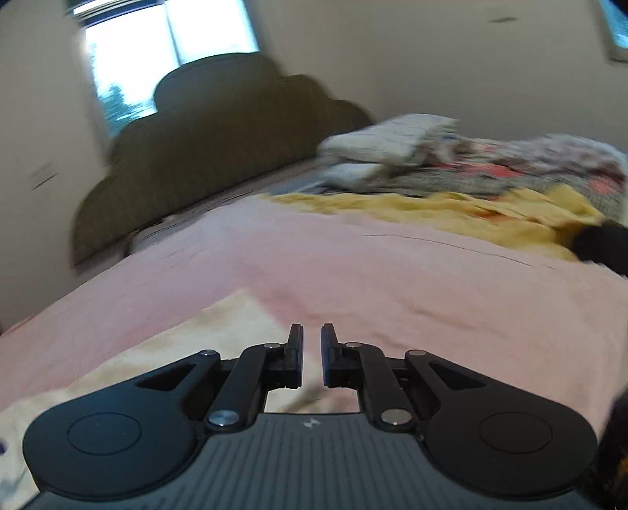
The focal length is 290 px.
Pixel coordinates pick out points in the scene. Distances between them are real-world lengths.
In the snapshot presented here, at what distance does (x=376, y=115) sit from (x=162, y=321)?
206.7cm

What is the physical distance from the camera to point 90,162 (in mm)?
1140

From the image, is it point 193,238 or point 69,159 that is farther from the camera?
point 69,159

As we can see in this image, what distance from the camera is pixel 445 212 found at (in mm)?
485

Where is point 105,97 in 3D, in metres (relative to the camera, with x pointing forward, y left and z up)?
(1.115, 1.079, 0.872)

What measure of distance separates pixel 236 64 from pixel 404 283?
5.390 ft

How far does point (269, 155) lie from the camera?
1.609 m

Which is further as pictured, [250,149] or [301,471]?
[250,149]

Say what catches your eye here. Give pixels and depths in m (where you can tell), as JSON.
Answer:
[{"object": "pants", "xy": [232, 325]}, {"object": "yellow blanket", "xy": [451, 215], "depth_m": 0.464}]

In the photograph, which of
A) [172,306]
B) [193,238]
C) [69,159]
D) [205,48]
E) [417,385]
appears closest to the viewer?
[417,385]

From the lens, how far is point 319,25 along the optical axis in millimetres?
1582

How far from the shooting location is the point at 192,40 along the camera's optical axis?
1.289m

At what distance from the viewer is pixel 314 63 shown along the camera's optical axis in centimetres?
163.0

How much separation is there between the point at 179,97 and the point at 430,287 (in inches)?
60.63

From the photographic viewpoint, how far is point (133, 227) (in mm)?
1296

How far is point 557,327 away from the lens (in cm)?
18.4

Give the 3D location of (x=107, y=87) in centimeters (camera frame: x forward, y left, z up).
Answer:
(110.7, 107.4, 92.9)

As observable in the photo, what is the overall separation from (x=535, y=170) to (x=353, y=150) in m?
0.534
